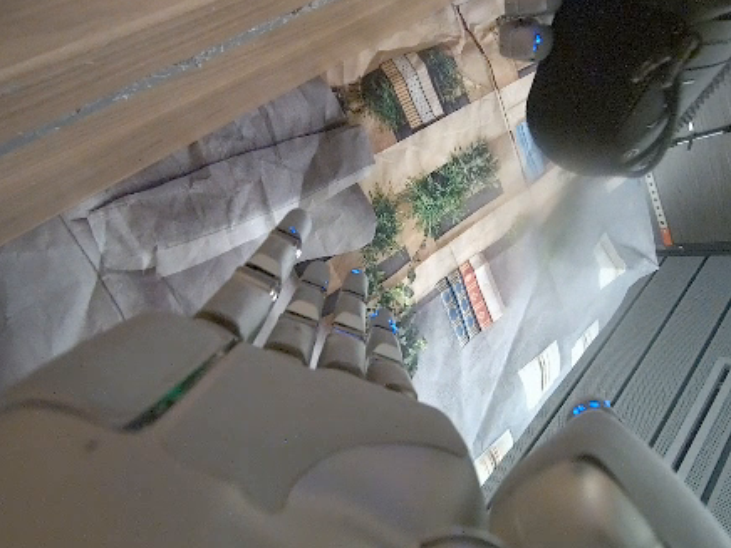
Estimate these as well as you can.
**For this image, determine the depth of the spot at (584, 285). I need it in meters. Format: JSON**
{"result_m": 0.923}

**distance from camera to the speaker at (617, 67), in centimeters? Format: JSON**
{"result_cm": 15.7}

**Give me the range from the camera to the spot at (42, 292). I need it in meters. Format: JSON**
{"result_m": 0.480}

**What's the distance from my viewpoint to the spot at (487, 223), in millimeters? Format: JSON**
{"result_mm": 779}

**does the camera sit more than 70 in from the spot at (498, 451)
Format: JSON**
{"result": false}

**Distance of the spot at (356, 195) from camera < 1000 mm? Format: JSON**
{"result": true}

